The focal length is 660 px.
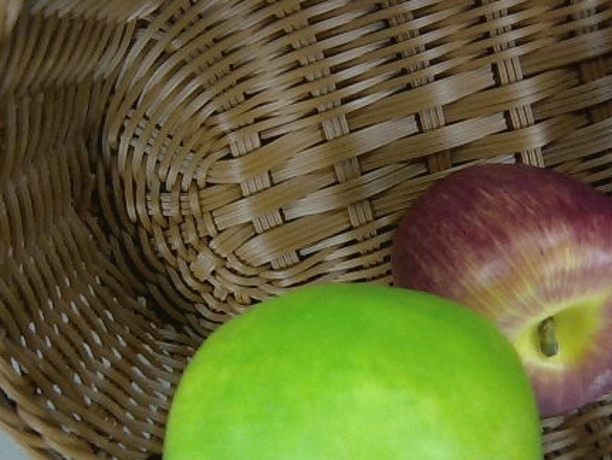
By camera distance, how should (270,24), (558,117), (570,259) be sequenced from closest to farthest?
(570,259), (270,24), (558,117)

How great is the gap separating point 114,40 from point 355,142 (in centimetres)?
8.9

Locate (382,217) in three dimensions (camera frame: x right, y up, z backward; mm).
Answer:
(28, 4, -246)

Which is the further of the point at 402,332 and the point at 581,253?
the point at 581,253

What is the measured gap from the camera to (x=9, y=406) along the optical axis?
0.629 ft

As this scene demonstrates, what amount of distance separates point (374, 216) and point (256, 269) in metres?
0.049

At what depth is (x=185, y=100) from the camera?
230 mm

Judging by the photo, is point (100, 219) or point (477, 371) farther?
point (100, 219)

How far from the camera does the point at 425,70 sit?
23.4 centimetres

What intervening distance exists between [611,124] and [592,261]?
8.1 cm

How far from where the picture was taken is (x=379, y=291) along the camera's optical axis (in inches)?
5.26

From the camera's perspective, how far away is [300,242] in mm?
248

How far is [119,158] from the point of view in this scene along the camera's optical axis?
0.759 feet

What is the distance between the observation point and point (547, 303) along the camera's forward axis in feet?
0.639

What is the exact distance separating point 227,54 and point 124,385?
120mm

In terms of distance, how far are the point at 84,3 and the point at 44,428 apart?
0.124 metres

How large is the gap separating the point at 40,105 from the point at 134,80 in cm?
3.8

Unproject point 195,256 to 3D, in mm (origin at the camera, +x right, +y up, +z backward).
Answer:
(-42, -10, -247)

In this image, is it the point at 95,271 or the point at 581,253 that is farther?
the point at 95,271

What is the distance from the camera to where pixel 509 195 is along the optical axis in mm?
202

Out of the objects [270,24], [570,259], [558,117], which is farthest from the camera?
[558,117]

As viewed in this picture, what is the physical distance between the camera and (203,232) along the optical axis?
0.244m

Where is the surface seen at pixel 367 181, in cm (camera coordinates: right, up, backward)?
(2.2, 1.8, -24.3)
